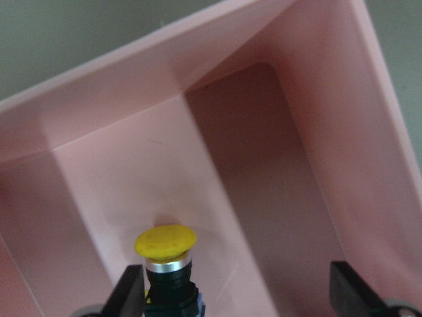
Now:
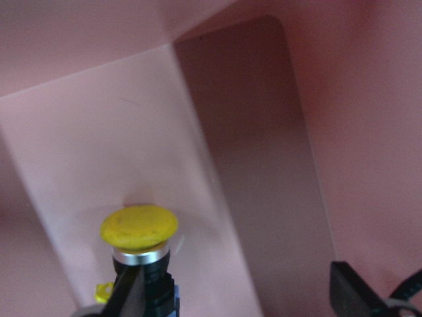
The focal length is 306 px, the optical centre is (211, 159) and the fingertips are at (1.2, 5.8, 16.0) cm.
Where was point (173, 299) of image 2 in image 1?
[196, 303]
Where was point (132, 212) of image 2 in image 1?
[159, 230]
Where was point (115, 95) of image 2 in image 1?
[142, 137]
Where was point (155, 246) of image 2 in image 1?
[177, 257]
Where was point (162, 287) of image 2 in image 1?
[186, 292]
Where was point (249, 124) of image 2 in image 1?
[254, 153]
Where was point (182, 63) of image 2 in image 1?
[193, 108]
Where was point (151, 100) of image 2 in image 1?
[171, 139]
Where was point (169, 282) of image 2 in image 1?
[193, 289]
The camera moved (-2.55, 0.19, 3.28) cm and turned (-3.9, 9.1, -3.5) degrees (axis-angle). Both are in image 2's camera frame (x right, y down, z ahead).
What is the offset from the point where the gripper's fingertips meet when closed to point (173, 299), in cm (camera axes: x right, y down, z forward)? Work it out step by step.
In image 1: (196, 303)
Lens distortion: small
With the camera's turn undone = (196, 303) rotated by (3.9, -9.1, 3.5) degrees = (139, 279)
Shift in x = 139 - 173 = -34 px
Pixels from centre = 139 - 211 = -72 px
Depth = (focal length * move right - pixels from centre * move ahead) / shift = (306 * (-2.55) - (-72) * 3.28) / (-34) = (-780.3 - (-236.16)) / (-34) = -544.14 / (-34) = 16.0 cm
Right of the camera = (x - centre x) * depth / focal length = (173 - 211) * 16.0 / 306 = -2.0 cm
Down from the camera = (y - centre y) * depth / focal length = (299 - 159) * 16.0 / 306 = 7.3 cm
From the fingertips = (right, down, depth) - fingertips = (-2.0, 7.3, 16.0) - (1.2, 5.8, 16.0) = (-3.2, 1.5, 0.0) cm
Between the fingers? maybe
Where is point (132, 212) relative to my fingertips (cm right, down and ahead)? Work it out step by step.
In image 1: (159, 230)
Lens distortion: small
With the camera's turn undone = (159, 230) rotated by (3.9, -9.1, 3.5) degrees = (104, 206)
Shift in x = 104 - 132 = -28 px
Pixels from centre = 104 - 211 = -107 px
Depth = (focal length * move right - pixels from centre * move ahead) / shift = (306 * (-2.55) - (-107) * 3.28) / (-28) = (-780.3 - (-350.96)) / (-28) = -429.34 / (-28) = 15.3 cm
Right of the camera = (x - centre x) * depth / focal length = (132 - 211) * 15.3 / 306 = -4.0 cm
Down from the camera = (y - centre y) * depth / focal length = (212 - 159) * 15.3 / 306 = 2.7 cm
From the fingertips = (right, down, depth) - fingertips = (-4.0, 2.7, 15.3) - (1.2, 5.8, 16.0) = (-5.2, -3.1, -0.7) cm
Between the fingers? no
